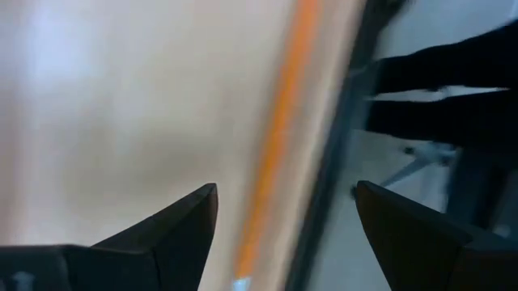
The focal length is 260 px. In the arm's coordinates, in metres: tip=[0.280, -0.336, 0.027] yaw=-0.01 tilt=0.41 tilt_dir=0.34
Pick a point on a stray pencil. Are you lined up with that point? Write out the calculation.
Stray pencil: at (274, 153)
Spot straight below the gripper: (262, 176)
Offset right in the picture ~ 0.007 m
Offset up in the picture ~ 0.011 m
Picture right, in the arm's axes = (cos(yaw), sin(yaw)) = (cos(-0.01), sin(-0.01)) = (1.000, -0.010)
Picture up, in the arm's axes = (-sin(yaw), cos(yaw)) = (0.010, 1.000)
Move = offset right * picture right + offset up * picture up = 0.007 * (1.000, -0.010) + 0.011 * (0.010, 1.000) = (0.007, 0.011) m
Goal = tip + move = (0.280, -0.336) + (0.007, 0.011) = (0.287, -0.325) m
Length of the move = sqrt(0.007**2 + 0.011**2) = 0.013 m
Lined up (within 0.02 m)? 0.013 < 0.02, so yes
